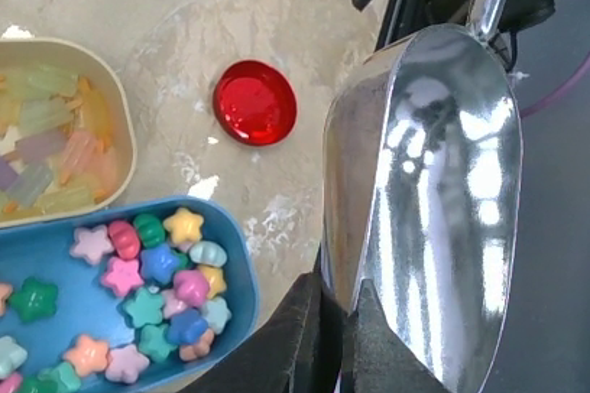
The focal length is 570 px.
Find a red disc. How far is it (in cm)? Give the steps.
Position in the image: (253, 98)
Endpoints: (254, 61), (254, 145)
Apparent size = 145 - 61 = 84 px
True size ≈ 6.5 cm
Distance = focal length * true size / apparent size = 570 * 6.5 / 84 = 44.1 cm
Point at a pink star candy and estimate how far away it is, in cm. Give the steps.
Position in the image: (93, 243)
Endpoints: (91, 229), (91, 265)
Apparent size = 265 - 229 = 36 px
True size ≈ 2.1 cm
Distance = focal length * true size / apparent size = 570 * 2.1 / 36 = 33.2 cm
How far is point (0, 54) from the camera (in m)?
0.309
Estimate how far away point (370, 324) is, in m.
0.106
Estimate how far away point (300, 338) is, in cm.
9.7
